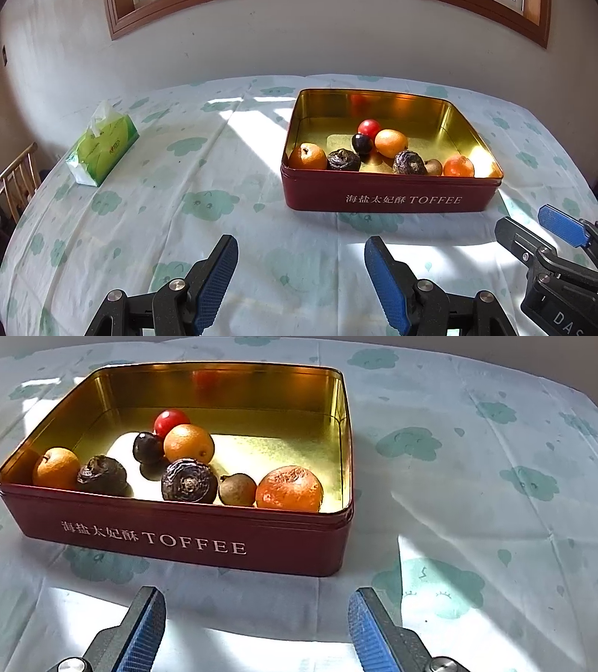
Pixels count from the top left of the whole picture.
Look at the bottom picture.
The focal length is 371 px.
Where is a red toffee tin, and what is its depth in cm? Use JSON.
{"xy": [197, 538], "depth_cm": 20.2}
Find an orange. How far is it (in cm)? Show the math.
Position in the image: (289, 489)
Opposite edges: (258, 485), (324, 491)
Size in pixels = sqrt((324 - 258)^2 + (491 - 485)^2) = 66 px
Physical size: about 4.1 cm
Distance from the camera = focal length * physical size / size in pixels = 371 * 4.1 / 66 = 23.0 cm
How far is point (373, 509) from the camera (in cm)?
24.7
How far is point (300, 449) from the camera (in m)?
0.298
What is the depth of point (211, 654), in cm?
17.8
